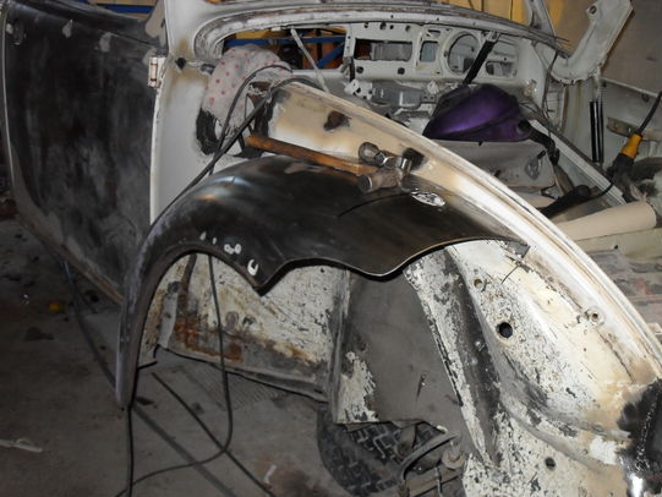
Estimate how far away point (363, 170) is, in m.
1.41
